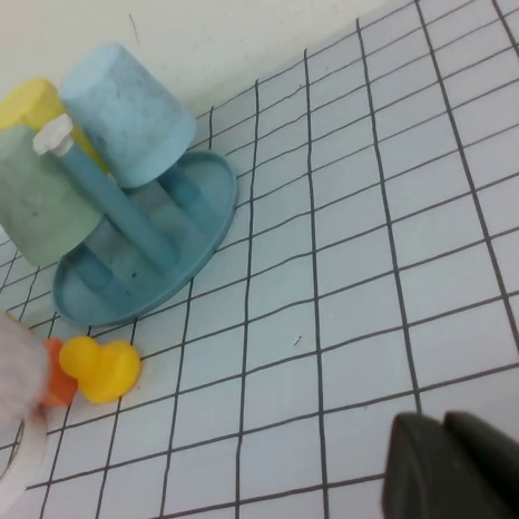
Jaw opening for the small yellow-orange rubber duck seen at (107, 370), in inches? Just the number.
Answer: 1.8
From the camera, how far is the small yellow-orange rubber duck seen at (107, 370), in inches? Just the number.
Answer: 15.4
